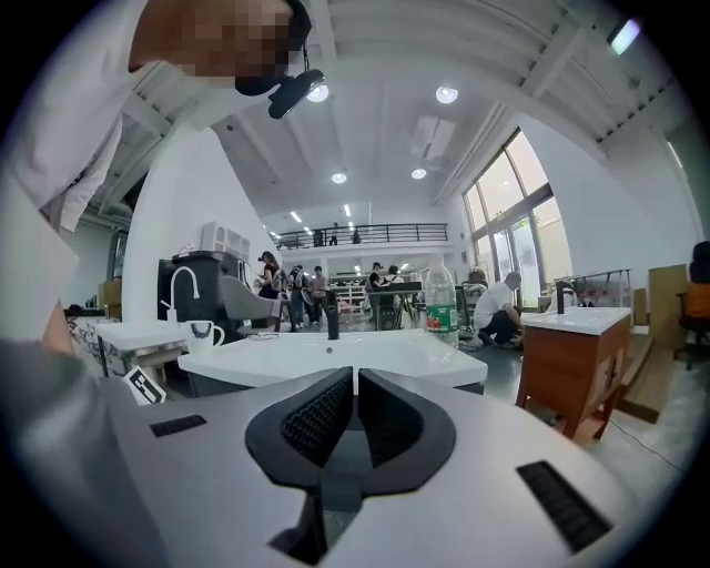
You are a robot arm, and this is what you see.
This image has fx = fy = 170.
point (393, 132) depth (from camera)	3.67 m.
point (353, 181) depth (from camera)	5.27 m.
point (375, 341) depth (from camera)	0.54 m.
